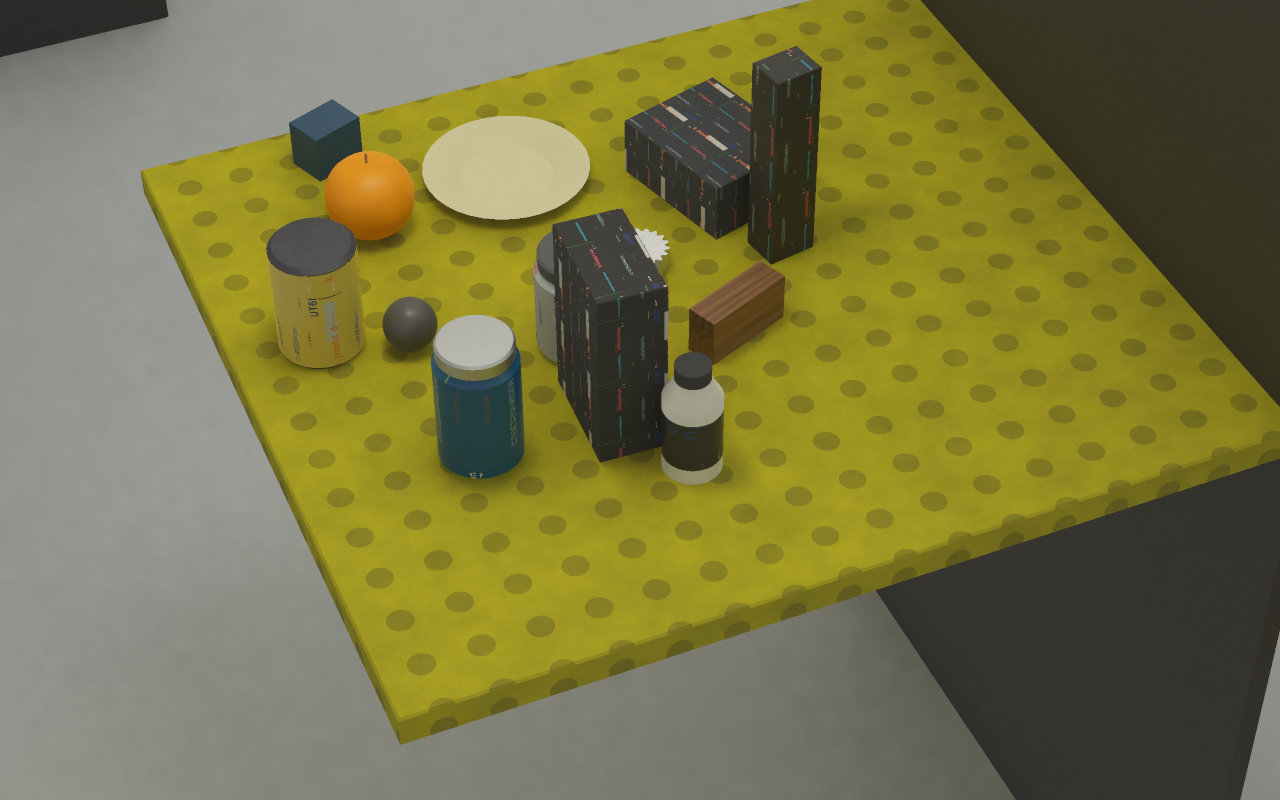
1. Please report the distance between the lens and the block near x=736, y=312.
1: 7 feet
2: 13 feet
1
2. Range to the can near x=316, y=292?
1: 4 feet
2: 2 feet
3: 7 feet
3
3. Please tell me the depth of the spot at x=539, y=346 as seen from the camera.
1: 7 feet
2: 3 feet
1
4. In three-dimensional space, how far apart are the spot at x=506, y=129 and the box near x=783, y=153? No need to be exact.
1 foot
